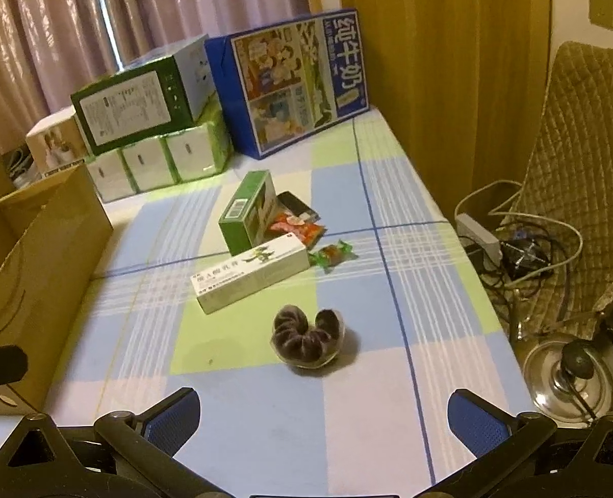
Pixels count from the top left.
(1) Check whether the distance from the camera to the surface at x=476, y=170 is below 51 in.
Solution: Yes
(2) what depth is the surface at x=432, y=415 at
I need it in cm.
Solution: 26.0
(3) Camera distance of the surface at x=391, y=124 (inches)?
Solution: 32.8
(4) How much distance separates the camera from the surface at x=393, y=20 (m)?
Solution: 0.683
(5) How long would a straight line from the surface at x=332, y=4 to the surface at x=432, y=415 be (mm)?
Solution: 853
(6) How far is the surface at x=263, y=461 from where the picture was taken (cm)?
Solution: 25.4
